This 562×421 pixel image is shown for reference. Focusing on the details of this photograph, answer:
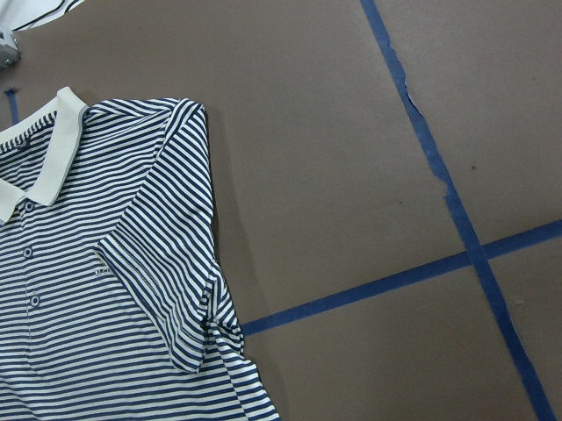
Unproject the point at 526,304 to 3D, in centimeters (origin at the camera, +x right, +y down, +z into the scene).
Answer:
(15.7, 6.2, 26.0)

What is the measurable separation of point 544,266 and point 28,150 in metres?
0.49

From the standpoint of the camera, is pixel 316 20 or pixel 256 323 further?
pixel 316 20

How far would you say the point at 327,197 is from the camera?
32.0cm

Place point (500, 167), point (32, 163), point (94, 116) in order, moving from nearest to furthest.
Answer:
point (500, 167), point (94, 116), point (32, 163)

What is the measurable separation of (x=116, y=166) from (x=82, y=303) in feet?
0.44

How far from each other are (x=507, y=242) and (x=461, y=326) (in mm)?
64

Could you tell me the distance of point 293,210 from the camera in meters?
0.33

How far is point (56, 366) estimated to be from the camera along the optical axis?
377 millimetres

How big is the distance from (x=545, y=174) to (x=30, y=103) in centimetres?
51.2

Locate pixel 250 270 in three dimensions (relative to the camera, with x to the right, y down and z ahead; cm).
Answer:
(-2.6, 5.0, 33.3)

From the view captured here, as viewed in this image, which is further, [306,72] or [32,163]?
[32,163]

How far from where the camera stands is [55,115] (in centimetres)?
43.0

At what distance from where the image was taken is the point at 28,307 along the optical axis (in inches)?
15.74

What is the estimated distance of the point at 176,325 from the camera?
0.32 m

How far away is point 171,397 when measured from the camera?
33.2cm

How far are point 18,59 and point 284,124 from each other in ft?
1.16

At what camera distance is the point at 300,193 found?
32.9 centimetres

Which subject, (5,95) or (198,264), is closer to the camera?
(198,264)

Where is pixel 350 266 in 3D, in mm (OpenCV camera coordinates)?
(51, 43, 304)

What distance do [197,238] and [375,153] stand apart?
0.516ft

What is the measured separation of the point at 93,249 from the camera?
37.9 centimetres

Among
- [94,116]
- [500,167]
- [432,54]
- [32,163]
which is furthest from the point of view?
[32,163]
